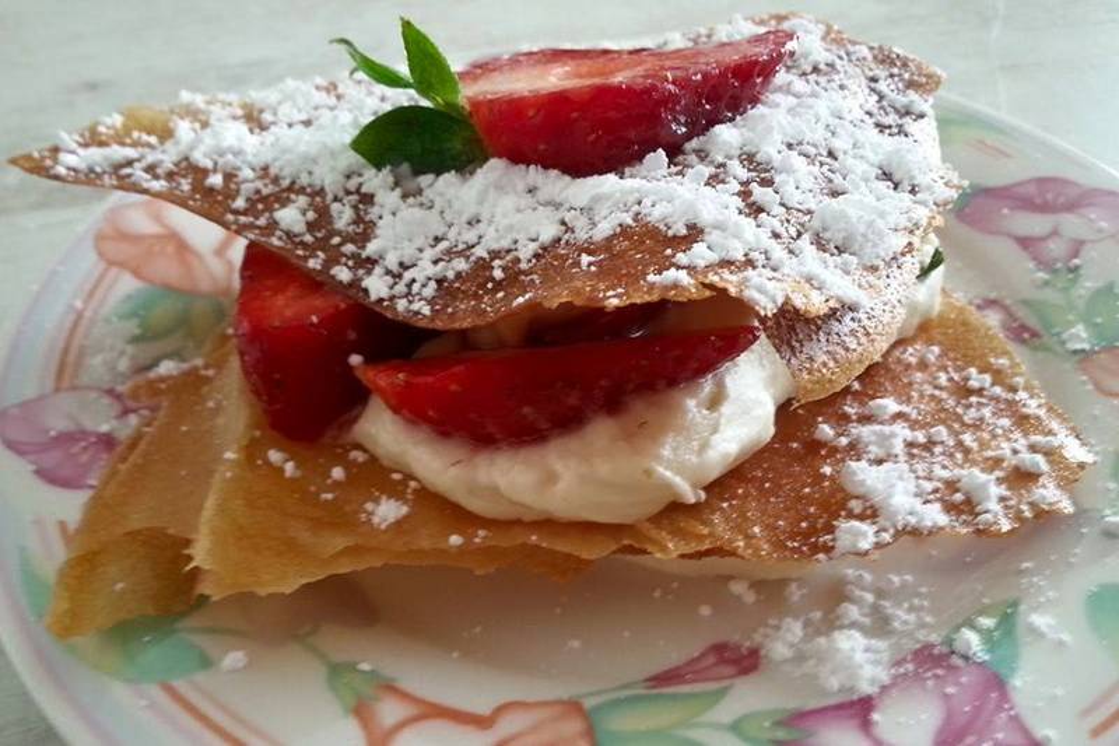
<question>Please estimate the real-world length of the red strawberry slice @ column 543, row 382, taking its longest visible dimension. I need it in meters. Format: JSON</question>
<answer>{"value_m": 0.043}</answer>
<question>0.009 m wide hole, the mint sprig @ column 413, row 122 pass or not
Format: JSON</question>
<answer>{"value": false}</answer>
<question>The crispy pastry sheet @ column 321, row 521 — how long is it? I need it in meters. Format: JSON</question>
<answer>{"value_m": 0.117}</answer>
